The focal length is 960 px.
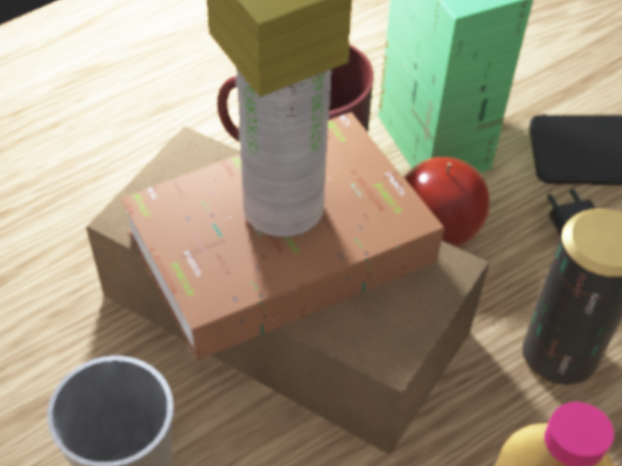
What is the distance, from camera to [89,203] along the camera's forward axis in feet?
2.616

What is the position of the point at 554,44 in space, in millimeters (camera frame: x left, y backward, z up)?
(-221, -931, 172)

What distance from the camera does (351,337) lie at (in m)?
0.616

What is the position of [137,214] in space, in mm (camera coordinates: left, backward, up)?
(116, -634, 13)

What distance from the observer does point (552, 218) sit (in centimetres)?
78.3

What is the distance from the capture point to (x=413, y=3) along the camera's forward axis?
0.735 m

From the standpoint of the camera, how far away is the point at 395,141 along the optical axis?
84.4cm

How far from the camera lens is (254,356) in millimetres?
664

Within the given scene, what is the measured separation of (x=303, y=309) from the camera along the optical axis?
0.618 meters

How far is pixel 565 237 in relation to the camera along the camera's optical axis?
61.1 centimetres

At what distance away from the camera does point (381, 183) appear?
25.77 inches
